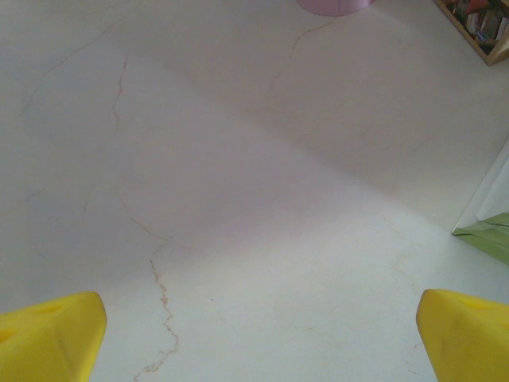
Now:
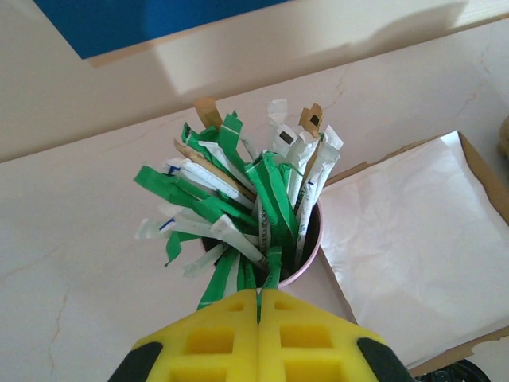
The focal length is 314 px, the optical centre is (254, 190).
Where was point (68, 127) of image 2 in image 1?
out of view
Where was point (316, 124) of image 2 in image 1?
out of view
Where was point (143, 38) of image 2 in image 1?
out of view
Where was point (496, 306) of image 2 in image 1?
out of view
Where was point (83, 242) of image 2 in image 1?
[139, 14]
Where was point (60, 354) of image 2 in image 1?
[124, 109]
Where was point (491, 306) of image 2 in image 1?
out of view
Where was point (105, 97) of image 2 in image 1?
out of view
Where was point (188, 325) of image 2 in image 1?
on the gripper
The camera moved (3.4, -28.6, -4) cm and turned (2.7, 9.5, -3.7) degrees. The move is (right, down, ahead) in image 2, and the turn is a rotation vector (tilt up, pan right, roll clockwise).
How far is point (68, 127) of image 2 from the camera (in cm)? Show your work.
In image 1: out of view, so can't triangulate
Depth by eye ≈ 45.1 cm
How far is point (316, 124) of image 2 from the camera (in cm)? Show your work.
In image 1: out of view, so can't triangulate
Depth by eye ≈ 19.9 cm
